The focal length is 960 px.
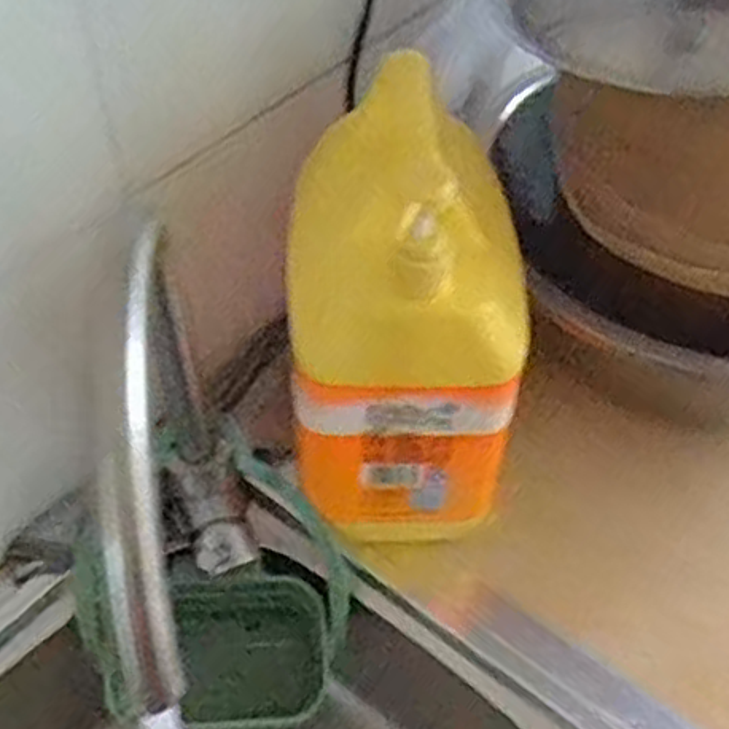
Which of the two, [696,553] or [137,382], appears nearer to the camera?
[137,382]

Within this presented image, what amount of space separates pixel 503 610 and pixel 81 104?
0.43 metres

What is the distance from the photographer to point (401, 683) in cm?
68.3

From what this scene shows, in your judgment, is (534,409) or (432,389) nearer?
(432,389)

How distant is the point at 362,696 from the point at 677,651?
252mm

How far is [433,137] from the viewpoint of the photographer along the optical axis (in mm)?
522

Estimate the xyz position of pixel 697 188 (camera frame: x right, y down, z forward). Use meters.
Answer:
(0.201, -0.106, 0.578)

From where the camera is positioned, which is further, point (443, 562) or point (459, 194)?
point (443, 562)

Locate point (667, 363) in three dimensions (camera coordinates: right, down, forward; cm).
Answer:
(19.4, 0.0, 60.9)

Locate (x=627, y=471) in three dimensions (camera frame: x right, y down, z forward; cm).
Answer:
(19.5, 7.9, 70.1)

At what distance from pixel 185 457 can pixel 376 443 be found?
0.440 feet

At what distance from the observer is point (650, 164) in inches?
23.49

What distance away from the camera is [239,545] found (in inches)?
24.46

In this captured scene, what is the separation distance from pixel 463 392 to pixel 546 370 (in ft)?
0.74

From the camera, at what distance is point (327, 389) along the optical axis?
1.738ft

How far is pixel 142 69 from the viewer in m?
0.64

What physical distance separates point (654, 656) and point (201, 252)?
410 mm

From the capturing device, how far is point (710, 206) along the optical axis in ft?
1.91

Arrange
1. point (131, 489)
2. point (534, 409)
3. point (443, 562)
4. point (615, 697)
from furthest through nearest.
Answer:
point (534, 409) → point (443, 562) → point (615, 697) → point (131, 489)

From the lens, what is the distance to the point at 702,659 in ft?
1.98

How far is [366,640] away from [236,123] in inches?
14.79

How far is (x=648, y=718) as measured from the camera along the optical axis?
1.892 ft

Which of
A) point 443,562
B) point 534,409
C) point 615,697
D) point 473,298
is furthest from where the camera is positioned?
point 534,409
